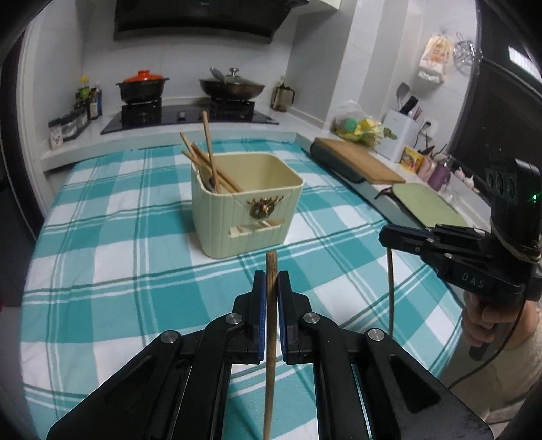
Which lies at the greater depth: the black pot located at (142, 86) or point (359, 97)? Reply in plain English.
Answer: Seen from the camera, of the black pot located at (142, 86) and point (359, 97) the further one is point (359, 97).
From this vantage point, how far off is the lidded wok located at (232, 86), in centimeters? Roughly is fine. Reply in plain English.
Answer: Looking through the camera, the lidded wok located at (232, 86) is about 72 centimeters away.
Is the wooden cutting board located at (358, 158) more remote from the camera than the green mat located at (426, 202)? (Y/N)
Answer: Y
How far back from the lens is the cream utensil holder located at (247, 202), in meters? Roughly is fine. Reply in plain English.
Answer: The camera sees the cream utensil holder located at (247, 202) at a depth of 0.28 meters.
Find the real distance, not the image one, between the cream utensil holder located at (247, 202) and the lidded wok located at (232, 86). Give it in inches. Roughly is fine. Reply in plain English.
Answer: The real-world distance between the cream utensil holder located at (247, 202) and the lidded wok located at (232, 86) is approximately 28 inches.
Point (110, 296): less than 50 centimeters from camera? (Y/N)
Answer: Y
